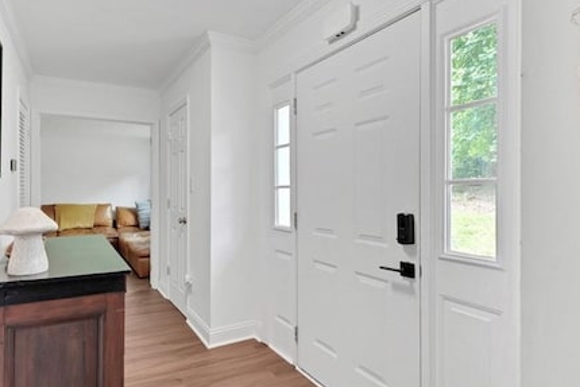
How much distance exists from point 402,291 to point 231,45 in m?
2.08

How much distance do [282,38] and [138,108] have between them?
83.9 inches

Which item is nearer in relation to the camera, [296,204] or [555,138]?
[555,138]

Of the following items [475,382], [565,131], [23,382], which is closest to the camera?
[565,131]

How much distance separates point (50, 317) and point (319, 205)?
150 centimetres

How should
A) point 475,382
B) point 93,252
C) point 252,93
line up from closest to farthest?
point 475,382 → point 93,252 → point 252,93

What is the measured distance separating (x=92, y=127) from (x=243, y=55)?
4.58 metres

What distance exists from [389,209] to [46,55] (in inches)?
120

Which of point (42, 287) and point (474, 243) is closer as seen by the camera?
point (42, 287)

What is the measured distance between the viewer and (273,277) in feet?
8.51

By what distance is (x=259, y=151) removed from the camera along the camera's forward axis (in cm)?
270

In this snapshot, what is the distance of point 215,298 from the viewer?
8.42 ft

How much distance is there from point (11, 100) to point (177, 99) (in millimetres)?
1449

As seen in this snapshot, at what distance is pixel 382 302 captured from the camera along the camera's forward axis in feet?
5.85

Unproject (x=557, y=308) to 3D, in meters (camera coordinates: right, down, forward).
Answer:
(0.63, 0.28, 0.95)

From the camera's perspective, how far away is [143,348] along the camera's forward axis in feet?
8.04

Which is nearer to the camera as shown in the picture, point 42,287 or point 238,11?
point 42,287

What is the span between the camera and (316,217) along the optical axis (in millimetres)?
2167

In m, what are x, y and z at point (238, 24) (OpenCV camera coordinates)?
(-0.39, -1.20, 2.40)

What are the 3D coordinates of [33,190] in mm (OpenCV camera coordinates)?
(-2761, -28, 3241)

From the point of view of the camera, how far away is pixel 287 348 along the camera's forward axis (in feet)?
7.98

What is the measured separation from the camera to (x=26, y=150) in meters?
3.02

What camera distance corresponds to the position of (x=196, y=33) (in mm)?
2482
